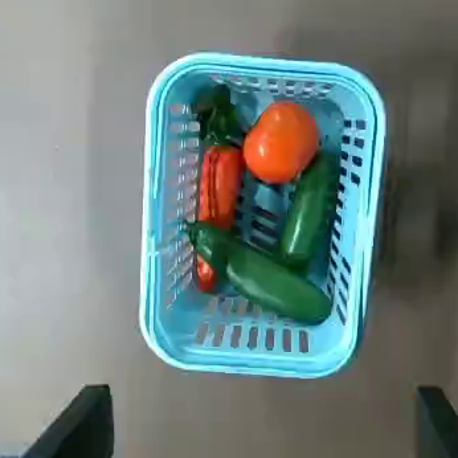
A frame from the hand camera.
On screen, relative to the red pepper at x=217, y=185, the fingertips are lower.
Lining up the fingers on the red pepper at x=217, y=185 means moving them 7.6 cm left and 3.6 cm up.
